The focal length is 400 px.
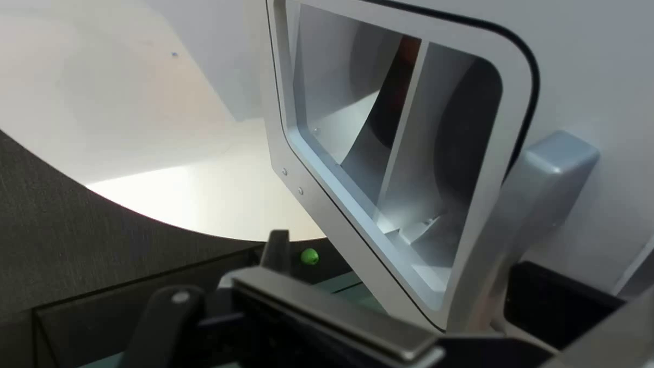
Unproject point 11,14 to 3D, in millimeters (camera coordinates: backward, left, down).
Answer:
(-287, 227, -122)

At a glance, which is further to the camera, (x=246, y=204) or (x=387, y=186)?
(x=246, y=204)

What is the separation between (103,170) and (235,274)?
0.341 metres

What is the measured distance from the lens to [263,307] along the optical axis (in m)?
0.105

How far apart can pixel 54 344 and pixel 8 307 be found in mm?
228

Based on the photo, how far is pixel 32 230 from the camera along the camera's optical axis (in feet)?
3.833

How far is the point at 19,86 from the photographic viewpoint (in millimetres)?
314

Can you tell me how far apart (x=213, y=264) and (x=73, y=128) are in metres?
1.364

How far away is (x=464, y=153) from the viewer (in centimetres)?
24.0

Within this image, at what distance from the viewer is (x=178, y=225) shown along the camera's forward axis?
1.556ft

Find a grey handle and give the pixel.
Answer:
(541, 182)

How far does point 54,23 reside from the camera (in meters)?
0.302

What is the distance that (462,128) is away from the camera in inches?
9.48

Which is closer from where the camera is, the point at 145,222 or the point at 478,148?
the point at 478,148

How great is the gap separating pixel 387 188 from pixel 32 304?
1.511 m

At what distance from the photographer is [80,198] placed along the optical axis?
1181 millimetres

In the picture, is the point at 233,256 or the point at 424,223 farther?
the point at 233,256

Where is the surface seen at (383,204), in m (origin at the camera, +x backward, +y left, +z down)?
(-0.290, -0.041, 0.015)
